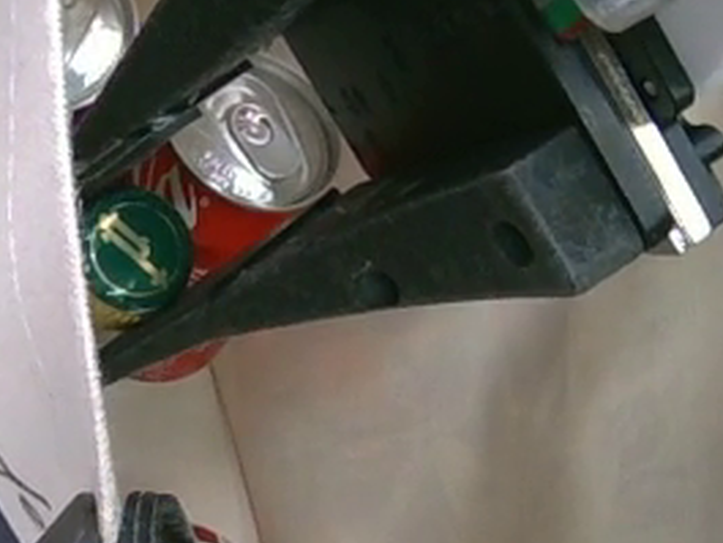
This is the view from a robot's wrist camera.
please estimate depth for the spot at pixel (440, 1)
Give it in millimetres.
167

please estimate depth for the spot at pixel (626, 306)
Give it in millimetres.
284

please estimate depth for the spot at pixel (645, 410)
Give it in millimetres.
274

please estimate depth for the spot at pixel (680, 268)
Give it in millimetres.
270

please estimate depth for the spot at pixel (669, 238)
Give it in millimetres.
165

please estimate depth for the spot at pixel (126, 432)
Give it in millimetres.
381

